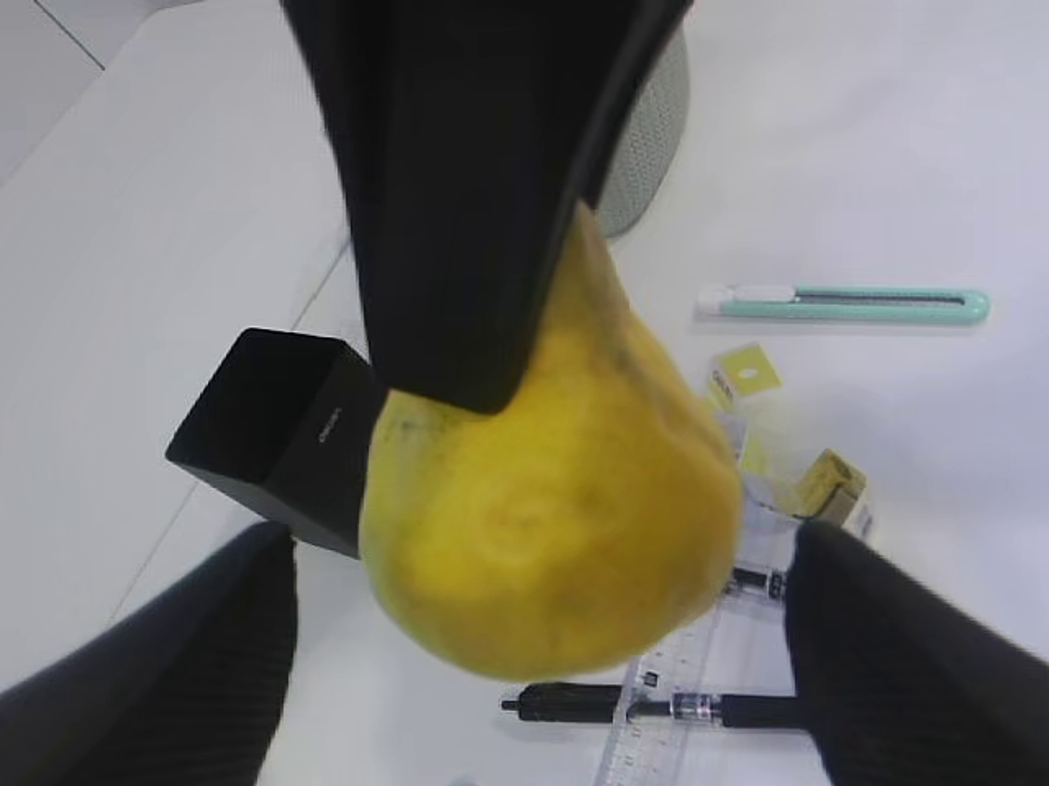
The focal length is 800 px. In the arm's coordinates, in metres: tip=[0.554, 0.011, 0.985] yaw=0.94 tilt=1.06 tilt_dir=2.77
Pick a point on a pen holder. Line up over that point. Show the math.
Pen holder: pixel (281, 436)
Spot straight below the gripper: (540, 579)
Offset right in the image ≈ -0.175 m
Offset up in the image ≈ 0.137 m
Image right, in the arm's axes = (cos(yaw), sin(yaw)) = (cos(0.94), sin(0.94)) = (0.590, 0.808)
Image up, in the arm's axes = (-sin(yaw), cos(yaw)) = (-0.808, 0.590)
Move = offset right × image right + offset up × image up = -0.175 × (0.590, 0.808) + 0.137 × (-0.808, 0.590) = (-0.214, -0.061) m
New position = tip + move = (0.554, 0.011) + (-0.214, -0.061) = (0.340, -0.050) m
Distance to move = √((-0.214)² + (-0.061)²) = 0.223 m
Lined up before the move (within 0.02 m)? 0.223 ≥ 0.02, so no
